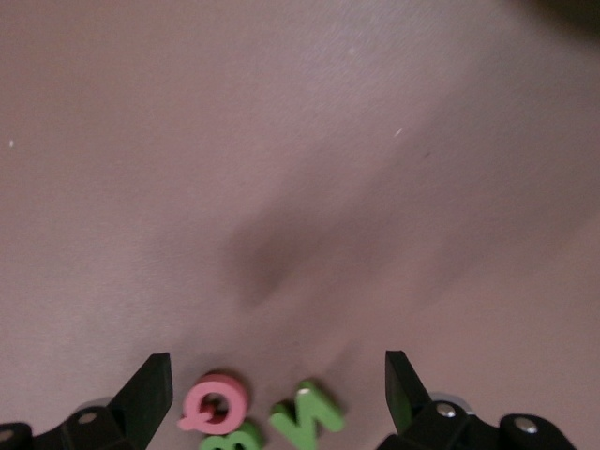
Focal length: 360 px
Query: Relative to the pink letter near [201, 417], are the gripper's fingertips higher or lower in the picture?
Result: higher
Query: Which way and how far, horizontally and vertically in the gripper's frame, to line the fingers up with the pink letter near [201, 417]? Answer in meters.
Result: left 0.044 m / down 0.048 m
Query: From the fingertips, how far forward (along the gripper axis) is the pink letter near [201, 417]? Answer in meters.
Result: approx. 0.028 m
